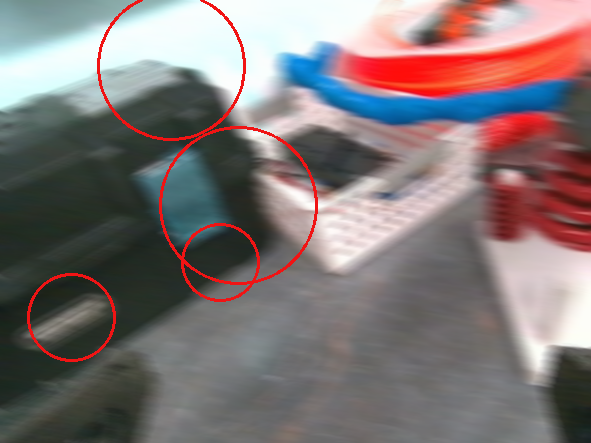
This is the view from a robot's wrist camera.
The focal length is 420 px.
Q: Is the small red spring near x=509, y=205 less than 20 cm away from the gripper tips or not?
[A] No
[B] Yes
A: [A]
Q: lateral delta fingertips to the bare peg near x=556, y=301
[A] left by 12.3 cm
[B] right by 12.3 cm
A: [B]
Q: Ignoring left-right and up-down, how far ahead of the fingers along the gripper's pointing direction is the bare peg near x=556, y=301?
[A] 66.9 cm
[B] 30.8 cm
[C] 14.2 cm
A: [C]
